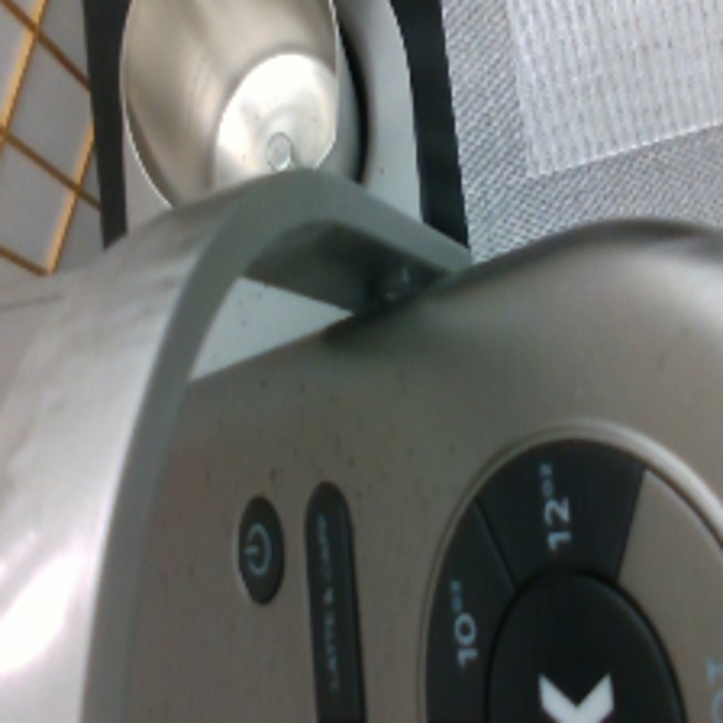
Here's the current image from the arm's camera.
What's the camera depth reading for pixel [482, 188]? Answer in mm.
About 494 mm
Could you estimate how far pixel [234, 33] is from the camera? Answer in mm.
About 397 mm
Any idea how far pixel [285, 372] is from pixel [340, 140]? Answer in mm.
About 171 mm
